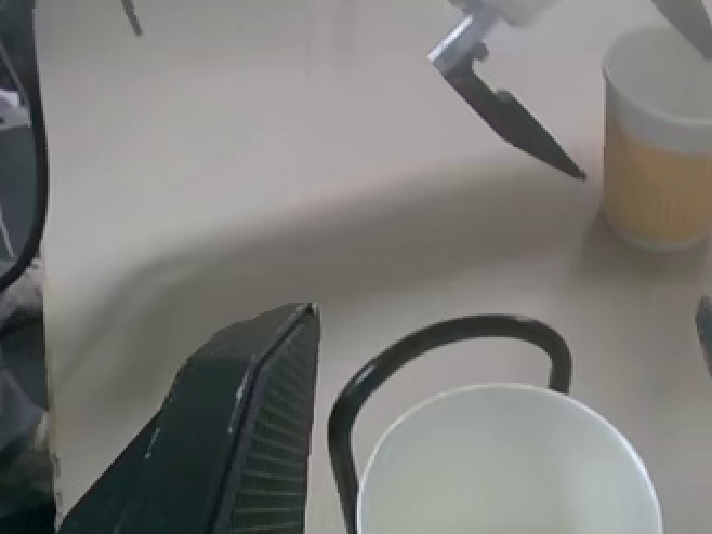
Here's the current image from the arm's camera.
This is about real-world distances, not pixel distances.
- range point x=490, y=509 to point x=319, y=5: 38.7 centimetres
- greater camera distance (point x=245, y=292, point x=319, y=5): point x=319, y=5
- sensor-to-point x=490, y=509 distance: 26.2 centimetres
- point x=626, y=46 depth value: 37.1 centimetres
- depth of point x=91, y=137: 48.7 centimetres
